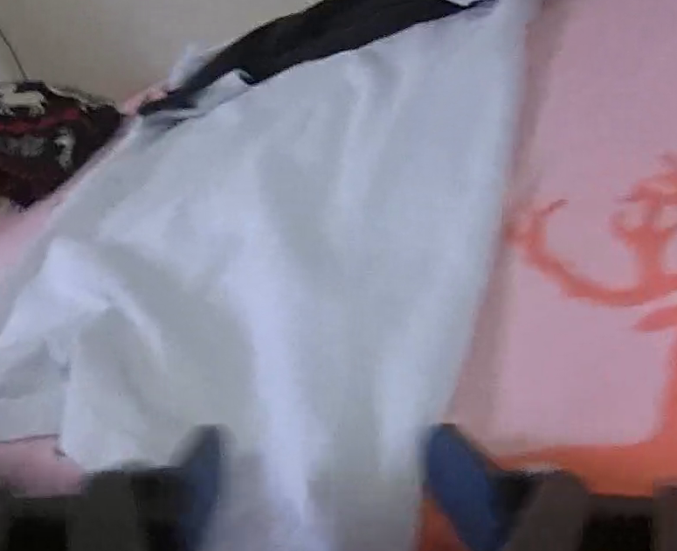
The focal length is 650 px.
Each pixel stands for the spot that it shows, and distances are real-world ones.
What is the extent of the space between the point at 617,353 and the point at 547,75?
18.5 cm

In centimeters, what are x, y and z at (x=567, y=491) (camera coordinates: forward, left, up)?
(8.8, -3.4, -3.2)

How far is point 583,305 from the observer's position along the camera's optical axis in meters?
0.171

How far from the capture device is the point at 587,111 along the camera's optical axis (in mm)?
250

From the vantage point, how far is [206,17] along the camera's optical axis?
79.2cm

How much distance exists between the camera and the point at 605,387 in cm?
14.8

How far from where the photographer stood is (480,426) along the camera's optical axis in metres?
0.159

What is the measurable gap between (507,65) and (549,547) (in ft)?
0.906

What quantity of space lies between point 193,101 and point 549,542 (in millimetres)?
540

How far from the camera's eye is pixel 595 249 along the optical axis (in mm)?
186

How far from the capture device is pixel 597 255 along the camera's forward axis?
0.184 m

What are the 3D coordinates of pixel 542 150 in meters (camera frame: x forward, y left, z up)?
(0.242, -0.080, 0.049)

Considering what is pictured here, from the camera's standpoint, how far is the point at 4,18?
88.9cm

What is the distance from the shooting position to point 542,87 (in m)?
0.287

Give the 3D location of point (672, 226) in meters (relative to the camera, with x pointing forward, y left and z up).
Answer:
(0.176, -0.100, 0.015)

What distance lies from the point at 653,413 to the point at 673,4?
10.29 inches
